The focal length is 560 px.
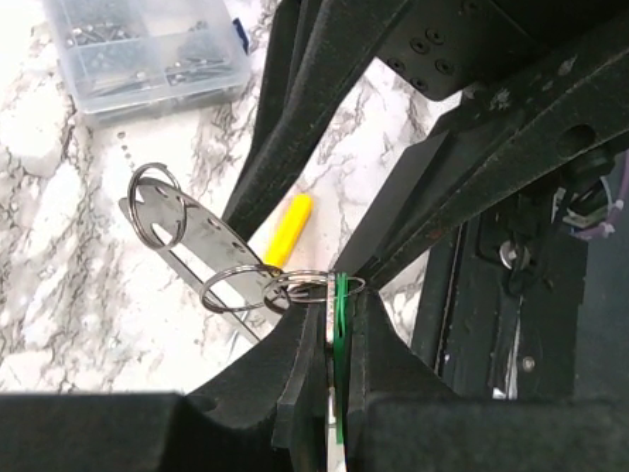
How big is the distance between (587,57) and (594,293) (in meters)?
0.44

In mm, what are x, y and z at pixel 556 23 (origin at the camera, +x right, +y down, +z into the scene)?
(60, -53, 131)

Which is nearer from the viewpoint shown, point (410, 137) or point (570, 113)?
point (570, 113)

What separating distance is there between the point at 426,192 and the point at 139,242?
325mm

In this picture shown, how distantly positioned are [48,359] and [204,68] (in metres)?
0.24

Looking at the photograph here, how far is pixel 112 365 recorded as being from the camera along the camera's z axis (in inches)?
15.66

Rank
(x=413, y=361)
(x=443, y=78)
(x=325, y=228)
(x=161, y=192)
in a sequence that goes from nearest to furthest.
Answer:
(x=413, y=361) < (x=161, y=192) < (x=443, y=78) < (x=325, y=228)

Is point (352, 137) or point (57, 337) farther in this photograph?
point (352, 137)

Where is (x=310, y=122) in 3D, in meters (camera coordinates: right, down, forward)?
(-0.001, -0.026, 0.129)

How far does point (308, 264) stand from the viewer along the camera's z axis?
45.3 centimetres

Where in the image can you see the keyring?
(178,218)

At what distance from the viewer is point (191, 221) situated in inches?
5.59

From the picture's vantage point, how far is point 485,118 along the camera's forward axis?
5.77 inches

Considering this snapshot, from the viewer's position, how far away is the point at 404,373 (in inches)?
3.34

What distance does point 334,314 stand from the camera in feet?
0.41

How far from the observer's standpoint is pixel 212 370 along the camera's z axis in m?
0.41

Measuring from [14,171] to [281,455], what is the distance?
0.43 m

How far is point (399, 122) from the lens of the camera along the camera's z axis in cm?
52.1
